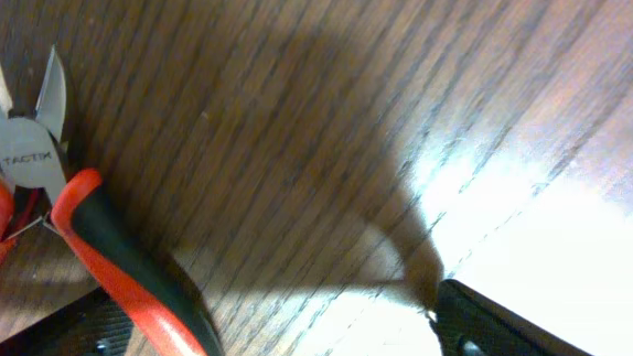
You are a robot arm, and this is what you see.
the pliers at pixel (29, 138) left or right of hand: left
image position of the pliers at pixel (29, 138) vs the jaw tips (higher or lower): higher
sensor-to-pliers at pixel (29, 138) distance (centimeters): 7.6
